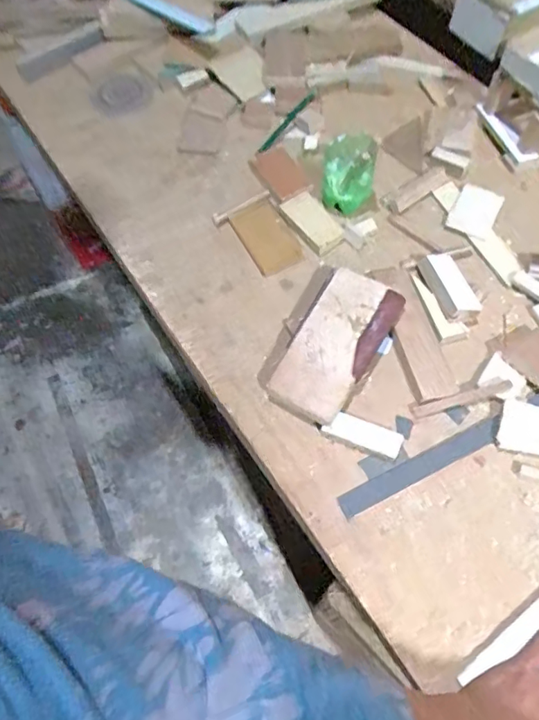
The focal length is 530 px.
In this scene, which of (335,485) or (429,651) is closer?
(429,651)

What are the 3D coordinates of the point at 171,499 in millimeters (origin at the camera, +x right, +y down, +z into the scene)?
(-241, 341, 1289)

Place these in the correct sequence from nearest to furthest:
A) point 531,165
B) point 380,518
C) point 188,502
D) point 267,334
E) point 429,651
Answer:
point 429,651 < point 380,518 < point 267,334 < point 531,165 < point 188,502

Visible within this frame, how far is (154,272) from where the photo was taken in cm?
58.6

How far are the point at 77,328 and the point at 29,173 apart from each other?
0.427m

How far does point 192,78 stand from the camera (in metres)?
0.671

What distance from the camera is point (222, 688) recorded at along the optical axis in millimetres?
261

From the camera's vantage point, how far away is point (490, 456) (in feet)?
1.563

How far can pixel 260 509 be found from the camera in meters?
1.251

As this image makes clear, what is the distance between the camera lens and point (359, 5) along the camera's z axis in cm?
71.7

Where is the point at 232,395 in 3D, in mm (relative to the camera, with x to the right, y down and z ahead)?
(-37, 35, 519)

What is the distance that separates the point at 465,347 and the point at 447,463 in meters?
0.121

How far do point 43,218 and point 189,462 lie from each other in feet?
2.507

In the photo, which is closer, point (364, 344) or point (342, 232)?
point (364, 344)

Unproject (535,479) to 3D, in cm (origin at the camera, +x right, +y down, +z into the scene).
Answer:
(23.5, 10.6, 46.4)

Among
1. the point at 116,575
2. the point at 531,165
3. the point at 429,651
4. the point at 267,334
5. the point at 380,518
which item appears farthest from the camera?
the point at 531,165

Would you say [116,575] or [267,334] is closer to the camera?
[116,575]

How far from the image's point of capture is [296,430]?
19.74 inches

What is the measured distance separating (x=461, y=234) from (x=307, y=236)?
17.1 cm

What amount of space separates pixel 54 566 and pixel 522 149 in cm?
64.4

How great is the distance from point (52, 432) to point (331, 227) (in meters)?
1.061

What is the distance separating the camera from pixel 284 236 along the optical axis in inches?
23.56

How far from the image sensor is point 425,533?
0.456 metres
